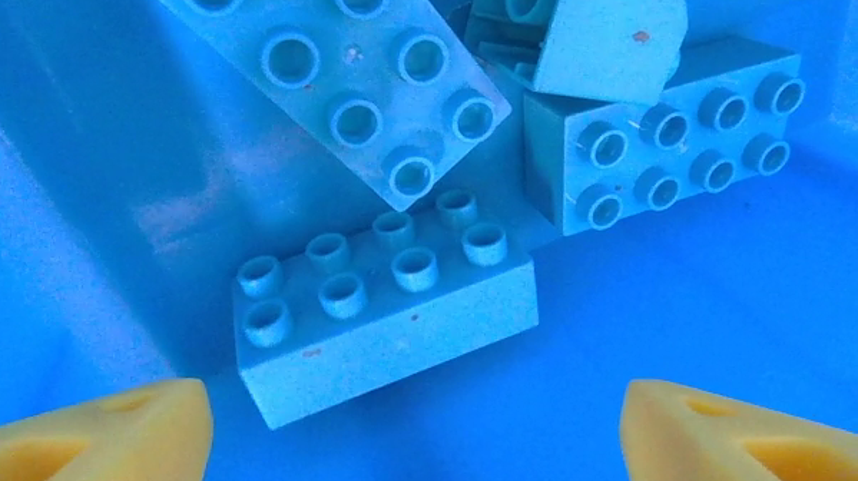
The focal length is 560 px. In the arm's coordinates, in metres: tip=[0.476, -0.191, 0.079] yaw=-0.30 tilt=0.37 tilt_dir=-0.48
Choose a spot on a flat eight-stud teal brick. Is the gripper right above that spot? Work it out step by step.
Flat eight-stud teal brick: pixel (386, 307)
Where the gripper would land: (370, 317)
Offset right in the picture ≈ 0.004 m
Offset up in the picture ≈ 0.001 m
Picture right, in the arm's axes = (cos(yaw), sin(yaw)) = (cos(-0.30), sin(-0.30)) = (0.955, -0.296)
Picture up, in the arm's axes = (-sin(yaw), cos(yaw)) = (0.296, 0.955)
Move = offset right × picture right + offset up × picture up = 0.004 × (0.955, -0.296) + 0.001 × (0.296, 0.955) = (0.004, 0.000) m
New position = tip + move = (0.476, -0.191) + (0.004, 0.000) = (0.480, -0.191) m
Length of the move = √(0.004² + 0.000²) = 0.004 m
Lined up (within 0.02 m)? 0.004 < 0.02, so yes
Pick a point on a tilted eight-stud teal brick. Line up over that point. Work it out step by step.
Tilted eight-stud teal brick: pixel (321, 13)
Where the gripper would land: (370, 317)
Offset right in the picture ≈ -0.003 m
Offset up in the picture ≈ 0.059 m
Picture right, in the arm's axes = (cos(yaw), sin(yaw)) = (cos(-0.30), sin(-0.30)) = (0.955, -0.296)
Picture up, in the arm's axes = (-sin(yaw), cos(yaw)) = (0.296, 0.955)
Move = offset right × picture right + offset up × picture up = -0.003 × (0.955, -0.296) + 0.059 × (0.296, 0.955) = (0.015, 0.057) m
New position = tip + move = (0.476, -0.191) + (0.015, 0.057) = (0.491, -0.134) m
Length of the move = √(0.015² + 0.057²) = 0.059 m
Lined up before the move (within 0.02 m)? 0.059 ≥ 0.02, so no
